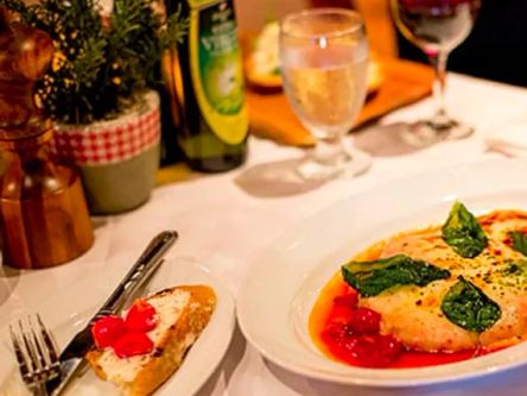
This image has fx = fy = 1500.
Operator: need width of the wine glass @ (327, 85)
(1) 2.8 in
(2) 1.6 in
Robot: 1
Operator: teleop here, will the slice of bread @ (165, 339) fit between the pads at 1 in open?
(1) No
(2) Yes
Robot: 1
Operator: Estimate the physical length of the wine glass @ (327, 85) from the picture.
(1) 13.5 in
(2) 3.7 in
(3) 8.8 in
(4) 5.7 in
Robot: 4
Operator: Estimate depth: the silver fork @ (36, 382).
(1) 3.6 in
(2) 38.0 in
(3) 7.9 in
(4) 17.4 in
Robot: 2
